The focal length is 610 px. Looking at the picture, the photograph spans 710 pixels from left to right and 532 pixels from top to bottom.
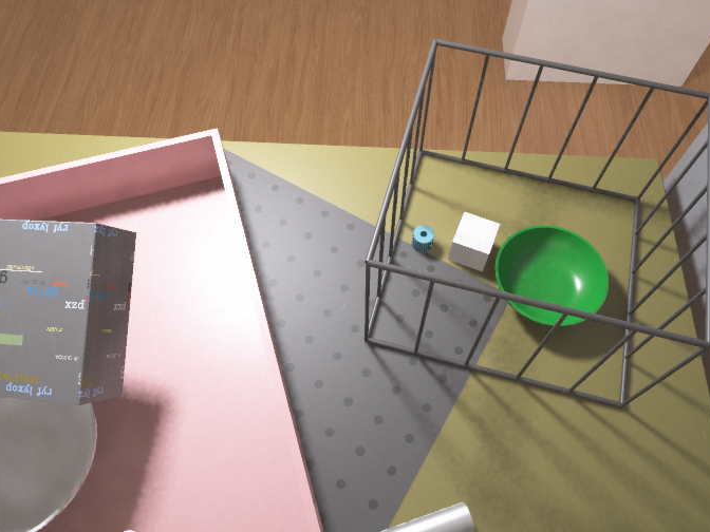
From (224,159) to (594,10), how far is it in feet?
5.063

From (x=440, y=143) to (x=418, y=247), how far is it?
1315mm

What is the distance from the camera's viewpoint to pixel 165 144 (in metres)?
0.652

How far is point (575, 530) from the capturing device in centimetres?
54.1

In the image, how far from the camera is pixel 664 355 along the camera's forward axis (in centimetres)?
61.6

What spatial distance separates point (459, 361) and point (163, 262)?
334 mm

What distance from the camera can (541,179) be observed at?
71.3cm

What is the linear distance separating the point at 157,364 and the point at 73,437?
0.322 ft

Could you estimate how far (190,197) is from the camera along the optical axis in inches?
27.80

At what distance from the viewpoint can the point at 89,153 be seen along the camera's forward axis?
29.17 inches

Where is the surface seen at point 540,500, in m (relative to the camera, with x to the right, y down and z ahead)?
(0.170, 0.215, 0.553)

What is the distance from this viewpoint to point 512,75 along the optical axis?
2012 millimetres

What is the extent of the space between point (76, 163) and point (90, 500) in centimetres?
33.5

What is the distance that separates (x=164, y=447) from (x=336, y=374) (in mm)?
175

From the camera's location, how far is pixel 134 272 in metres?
0.662

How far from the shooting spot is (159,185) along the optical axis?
27.64 inches

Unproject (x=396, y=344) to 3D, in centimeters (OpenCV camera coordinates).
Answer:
(4.3, 8.0, 61.8)

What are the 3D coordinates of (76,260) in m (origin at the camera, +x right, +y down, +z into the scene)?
(-0.213, -0.004, 0.472)
